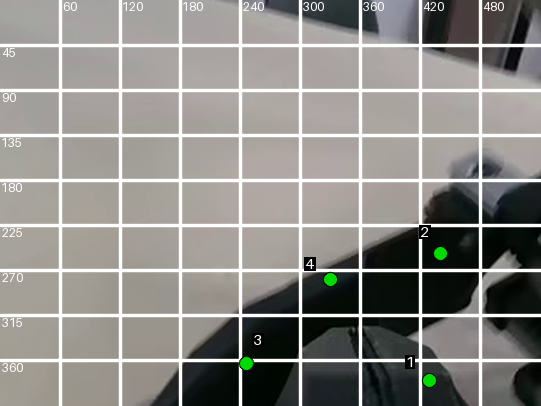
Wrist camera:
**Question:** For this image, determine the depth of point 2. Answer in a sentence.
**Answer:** Point 2 has a depth from the camera of 14.5 centimeters.

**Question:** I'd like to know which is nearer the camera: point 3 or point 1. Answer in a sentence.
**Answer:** For point 3 versus point 1, closer to the camera is point 1.

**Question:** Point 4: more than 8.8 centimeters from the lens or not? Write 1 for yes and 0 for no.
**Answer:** 1

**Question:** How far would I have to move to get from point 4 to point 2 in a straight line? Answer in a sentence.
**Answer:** The estimated distance from point 2 to point 4 is 2.5 centimeters.

